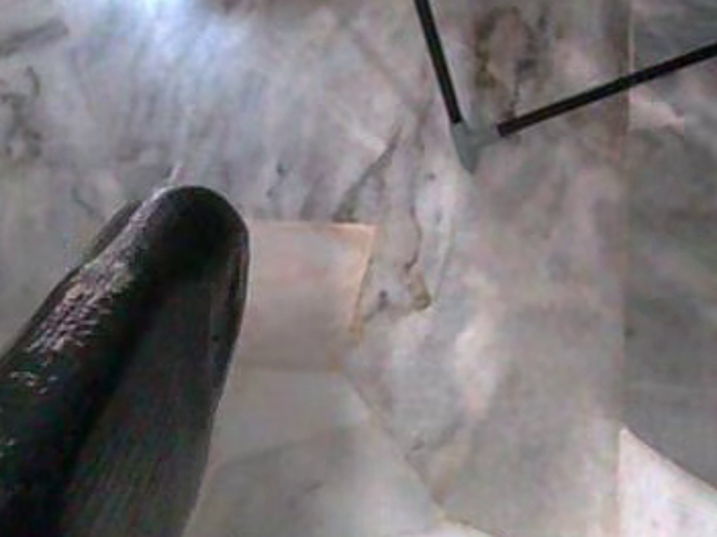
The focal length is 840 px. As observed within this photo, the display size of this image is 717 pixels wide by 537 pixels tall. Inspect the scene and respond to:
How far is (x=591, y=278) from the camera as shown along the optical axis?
901mm

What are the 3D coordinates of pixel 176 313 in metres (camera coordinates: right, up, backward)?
(-0.017, -0.004, -0.080)

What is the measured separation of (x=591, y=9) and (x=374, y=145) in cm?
39.5

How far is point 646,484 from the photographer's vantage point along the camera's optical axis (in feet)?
2.503

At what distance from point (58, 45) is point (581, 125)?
863 mm

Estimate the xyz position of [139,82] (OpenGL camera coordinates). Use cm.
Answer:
(-32.6, 28.1, -128.2)

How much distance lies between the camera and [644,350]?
838mm

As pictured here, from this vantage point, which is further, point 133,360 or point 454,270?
point 454,270

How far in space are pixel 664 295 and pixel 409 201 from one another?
12.94 inches

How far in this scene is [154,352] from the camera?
0.244 feet

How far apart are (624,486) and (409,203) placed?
425 millimetres

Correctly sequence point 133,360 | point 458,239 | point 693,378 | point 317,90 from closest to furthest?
point 133,360 < point 693,378 < point 458,239 < point 317,90

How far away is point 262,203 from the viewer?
1.078 metres

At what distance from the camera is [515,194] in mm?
992

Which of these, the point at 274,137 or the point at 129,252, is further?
the point at 274,137

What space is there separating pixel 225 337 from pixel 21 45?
1461 mm

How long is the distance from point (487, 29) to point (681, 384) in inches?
24.36

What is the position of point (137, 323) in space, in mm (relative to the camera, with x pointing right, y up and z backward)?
(-18, -4, -73)

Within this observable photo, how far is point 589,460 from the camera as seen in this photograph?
2.588 ft

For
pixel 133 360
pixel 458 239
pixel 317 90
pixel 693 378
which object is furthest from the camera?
pixel 317 90

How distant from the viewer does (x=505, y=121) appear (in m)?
1.033

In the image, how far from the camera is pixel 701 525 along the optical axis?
0.730 m

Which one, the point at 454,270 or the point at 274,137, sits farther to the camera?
the point at 274,137
